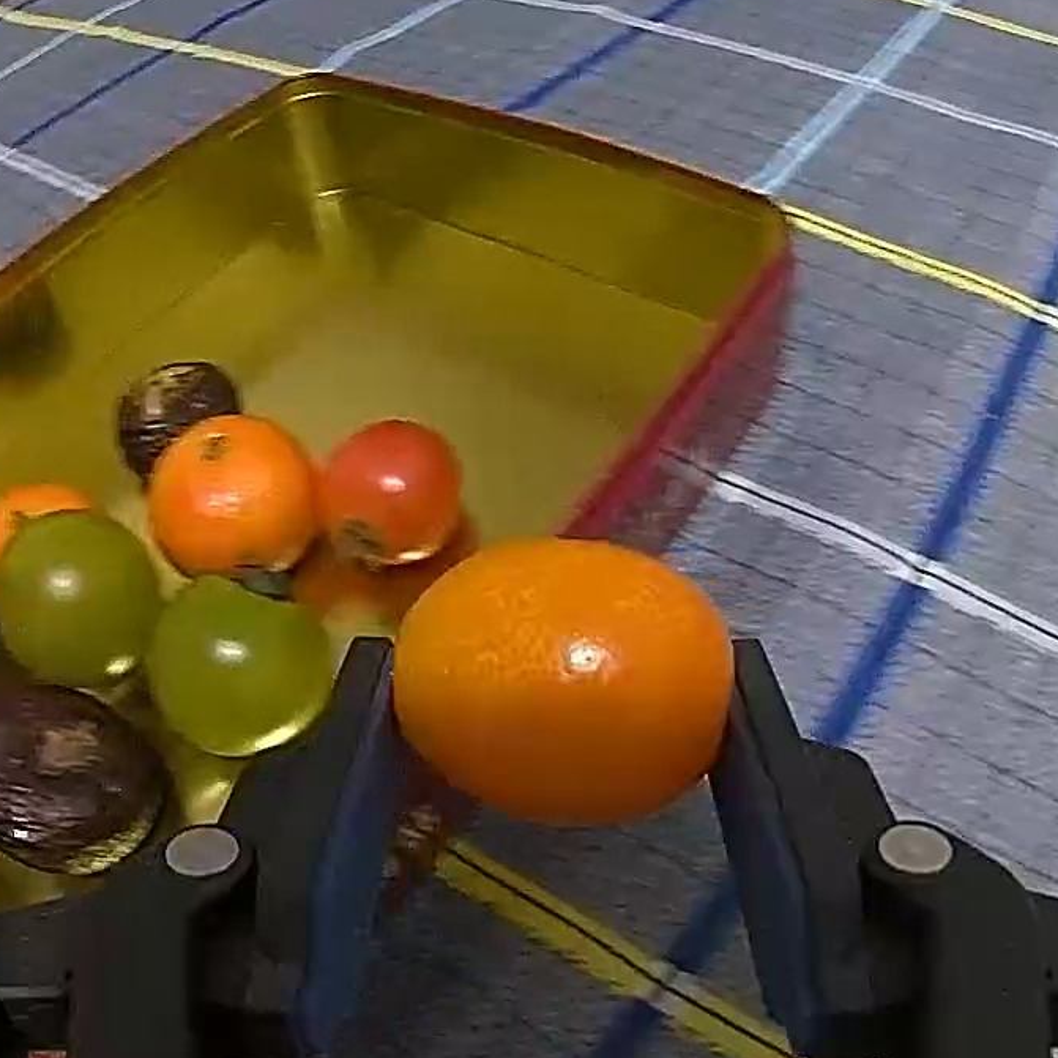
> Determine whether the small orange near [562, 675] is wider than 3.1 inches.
No
